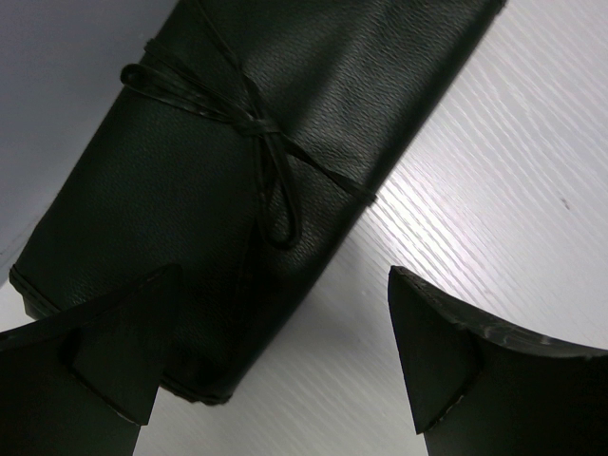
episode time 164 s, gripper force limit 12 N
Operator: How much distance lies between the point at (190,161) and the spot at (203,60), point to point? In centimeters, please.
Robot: 4.4 centimetres
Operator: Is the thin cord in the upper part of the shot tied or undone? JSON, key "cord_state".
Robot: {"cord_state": "tied"}
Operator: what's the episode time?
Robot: 164 s
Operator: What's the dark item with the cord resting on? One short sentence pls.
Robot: It's resting on a pale, finely streaked surface.
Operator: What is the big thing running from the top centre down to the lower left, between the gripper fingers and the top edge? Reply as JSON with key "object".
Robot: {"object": "black leather-look case or wrap"}
